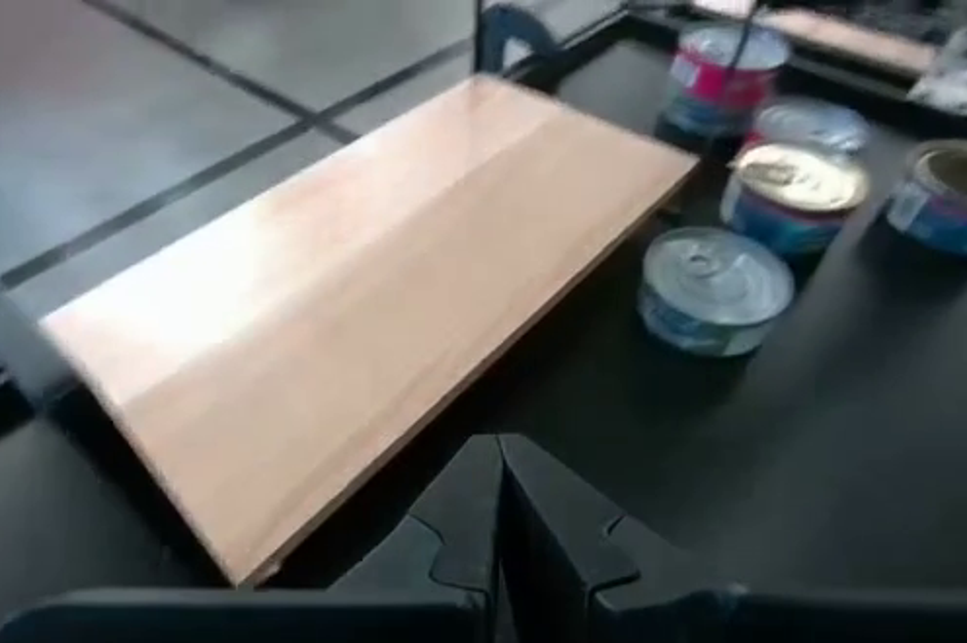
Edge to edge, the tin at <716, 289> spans 8.2cm.
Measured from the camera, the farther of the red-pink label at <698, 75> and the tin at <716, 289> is the red-pink label.
